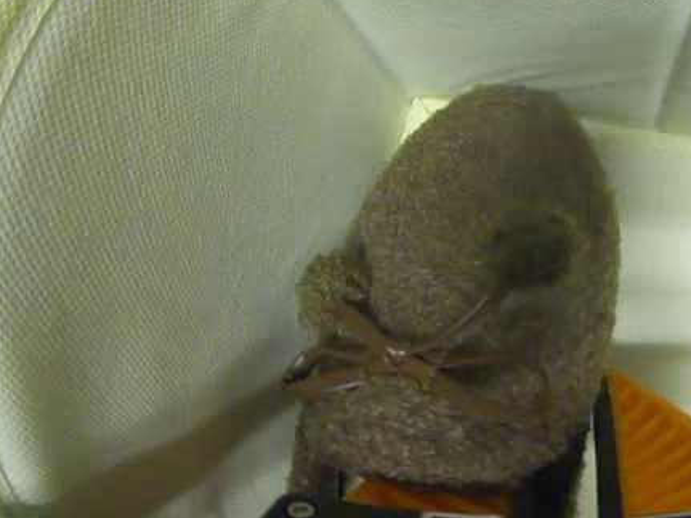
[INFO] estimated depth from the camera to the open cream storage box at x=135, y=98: 8.6 cm.
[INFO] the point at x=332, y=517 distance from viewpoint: 7.8 cm.
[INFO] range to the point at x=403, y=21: 13.0 cm.
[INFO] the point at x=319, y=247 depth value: 16.3 cm.
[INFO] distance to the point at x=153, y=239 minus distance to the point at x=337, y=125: -4.7 cm.
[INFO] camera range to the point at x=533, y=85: 14.8 cm.
